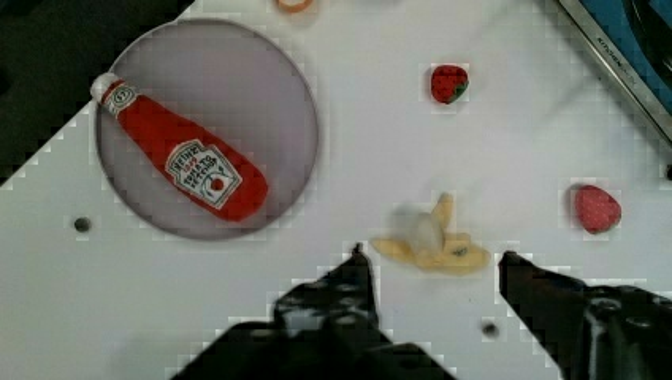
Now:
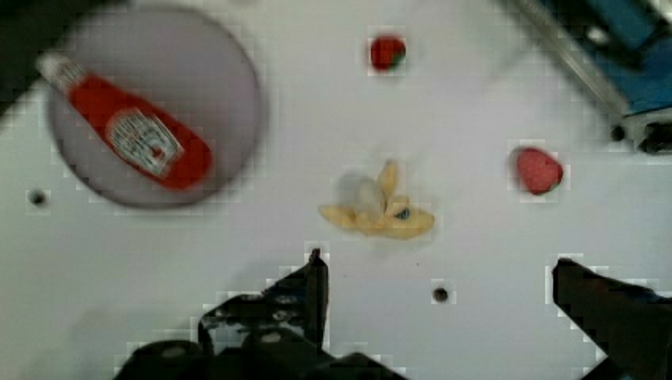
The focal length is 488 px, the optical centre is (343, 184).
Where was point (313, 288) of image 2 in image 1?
on the gripper
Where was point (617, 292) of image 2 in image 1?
on the gripper
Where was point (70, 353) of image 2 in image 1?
out of view
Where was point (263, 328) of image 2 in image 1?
on the gripper
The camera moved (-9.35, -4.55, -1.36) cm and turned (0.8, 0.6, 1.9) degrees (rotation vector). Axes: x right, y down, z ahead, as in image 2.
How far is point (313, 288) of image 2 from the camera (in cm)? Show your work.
In image 1: it moves with the camera, so can't triangulate
Estimated depth ≈ 12.9 cm
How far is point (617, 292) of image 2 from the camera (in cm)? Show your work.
In image 1: it moves with the camera, so can't triangulate
Estimated depth ≈ 13.6 cm
